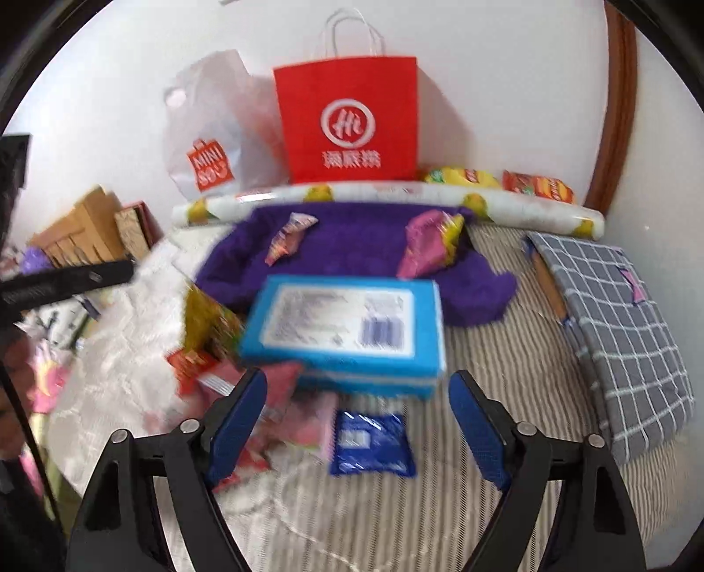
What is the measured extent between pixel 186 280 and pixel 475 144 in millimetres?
593

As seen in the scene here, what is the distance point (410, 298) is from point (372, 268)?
0.129 meters

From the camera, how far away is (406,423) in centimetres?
20.2

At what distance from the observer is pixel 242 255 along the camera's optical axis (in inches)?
13.97

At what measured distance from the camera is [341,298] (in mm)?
224

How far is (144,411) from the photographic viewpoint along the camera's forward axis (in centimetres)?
20.5

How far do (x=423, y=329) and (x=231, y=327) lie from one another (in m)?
0.160

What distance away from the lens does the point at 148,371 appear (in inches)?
9.51

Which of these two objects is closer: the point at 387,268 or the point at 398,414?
the point at 398,414

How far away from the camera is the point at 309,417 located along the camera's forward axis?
191 mm

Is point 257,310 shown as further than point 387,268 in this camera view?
No

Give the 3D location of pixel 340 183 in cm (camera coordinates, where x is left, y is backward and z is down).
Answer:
(2.8, -41.0, -18.7)

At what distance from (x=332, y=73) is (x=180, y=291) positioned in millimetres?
403

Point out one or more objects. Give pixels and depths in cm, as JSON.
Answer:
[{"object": "blue box", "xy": [348, 326], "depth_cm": 20.4}]

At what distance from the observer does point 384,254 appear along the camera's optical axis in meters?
0.359

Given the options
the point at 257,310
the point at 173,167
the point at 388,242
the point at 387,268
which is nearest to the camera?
the point at 257,310

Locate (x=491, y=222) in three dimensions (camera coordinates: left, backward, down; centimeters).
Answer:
(-22.6, -40.8, -13.0)

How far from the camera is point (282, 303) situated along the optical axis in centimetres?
22.5
